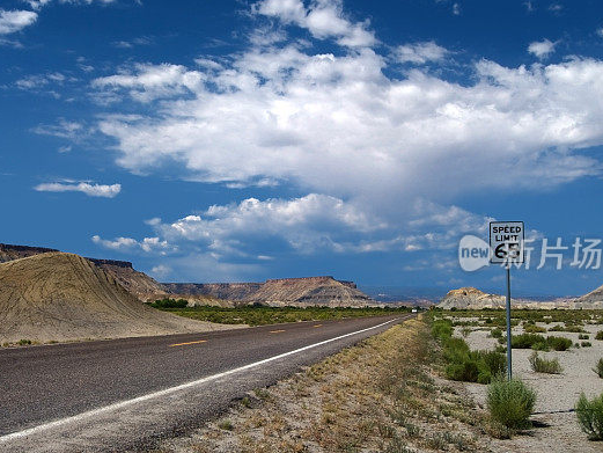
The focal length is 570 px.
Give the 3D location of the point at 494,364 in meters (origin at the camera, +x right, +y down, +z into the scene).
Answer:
(5.49, 3.97, 16.68)

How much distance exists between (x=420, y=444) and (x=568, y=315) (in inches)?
3297

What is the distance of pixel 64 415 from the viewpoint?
6.99m

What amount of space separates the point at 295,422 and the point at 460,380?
9241mm

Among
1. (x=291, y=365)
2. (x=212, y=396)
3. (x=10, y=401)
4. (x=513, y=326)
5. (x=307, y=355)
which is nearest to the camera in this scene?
(x=10, y=401)

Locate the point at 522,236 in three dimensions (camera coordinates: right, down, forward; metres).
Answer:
(4.14, 0.22, 11.16)

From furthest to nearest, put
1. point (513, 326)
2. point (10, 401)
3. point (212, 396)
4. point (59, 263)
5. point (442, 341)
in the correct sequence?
point (513, 326)
point (59, 263)
point (442, 341)
point (212, 396)
point (10, 401)

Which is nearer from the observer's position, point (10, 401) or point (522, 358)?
point (10, 401)

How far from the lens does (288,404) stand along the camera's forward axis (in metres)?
9.36

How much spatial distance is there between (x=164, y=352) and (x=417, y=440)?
9792mm

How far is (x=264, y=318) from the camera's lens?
6556 cm

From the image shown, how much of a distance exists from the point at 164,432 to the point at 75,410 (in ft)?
5.41

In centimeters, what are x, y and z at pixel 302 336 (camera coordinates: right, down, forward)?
(3, 528, 2712)

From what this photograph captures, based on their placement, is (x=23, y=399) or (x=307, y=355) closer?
(x=23, y=399)

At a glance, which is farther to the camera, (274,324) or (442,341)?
(274,324)

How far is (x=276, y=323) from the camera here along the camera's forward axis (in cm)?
4768

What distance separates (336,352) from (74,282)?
2470cm

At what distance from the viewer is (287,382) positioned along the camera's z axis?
11.4m

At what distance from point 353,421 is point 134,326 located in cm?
2762

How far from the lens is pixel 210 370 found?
12.5 metres

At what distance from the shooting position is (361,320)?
2393 inches

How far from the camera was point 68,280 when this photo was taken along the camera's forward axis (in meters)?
37.0

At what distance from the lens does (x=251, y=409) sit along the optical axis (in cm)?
854
